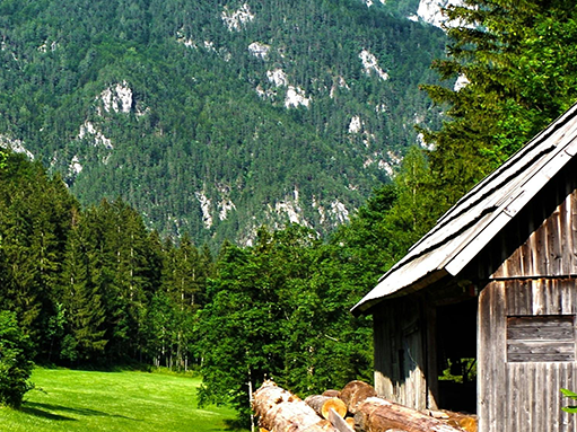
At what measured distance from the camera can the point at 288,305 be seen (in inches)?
2010

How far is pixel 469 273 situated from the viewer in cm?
1471

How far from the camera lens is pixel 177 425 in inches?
1888

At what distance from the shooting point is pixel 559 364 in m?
14.8

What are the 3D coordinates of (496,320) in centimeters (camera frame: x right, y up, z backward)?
(320, -177, -1474)

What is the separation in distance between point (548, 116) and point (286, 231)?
26.1 m

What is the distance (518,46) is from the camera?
113 feet

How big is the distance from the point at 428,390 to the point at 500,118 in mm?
18709

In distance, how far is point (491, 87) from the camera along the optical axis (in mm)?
35666

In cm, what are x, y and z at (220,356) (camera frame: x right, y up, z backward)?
(-435, -871, -5007)

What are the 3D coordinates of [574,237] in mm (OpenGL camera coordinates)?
(4385, -397, -15035)

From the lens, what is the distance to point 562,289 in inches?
588

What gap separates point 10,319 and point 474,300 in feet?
104

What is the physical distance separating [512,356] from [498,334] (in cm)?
45

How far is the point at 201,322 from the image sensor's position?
51.2 metres

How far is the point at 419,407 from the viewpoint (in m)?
16.9
